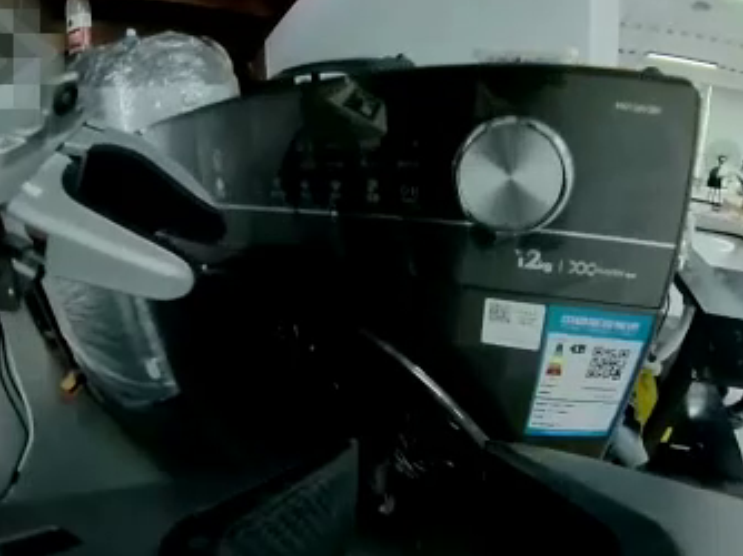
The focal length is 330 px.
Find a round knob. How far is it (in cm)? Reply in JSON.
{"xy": [512, 174], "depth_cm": 17.2}
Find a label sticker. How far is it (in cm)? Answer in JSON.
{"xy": [586, 352], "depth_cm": 20.8}
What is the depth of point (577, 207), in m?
0.179
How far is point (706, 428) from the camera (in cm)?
75.5
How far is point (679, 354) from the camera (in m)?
0.579
